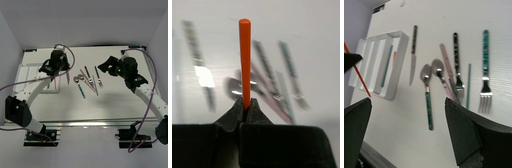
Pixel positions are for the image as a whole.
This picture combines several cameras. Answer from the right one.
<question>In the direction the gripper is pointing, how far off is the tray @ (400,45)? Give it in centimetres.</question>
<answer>About 36.9 cm</answer>
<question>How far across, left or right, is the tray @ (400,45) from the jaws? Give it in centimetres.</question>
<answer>4.7 cm to the left</answer>
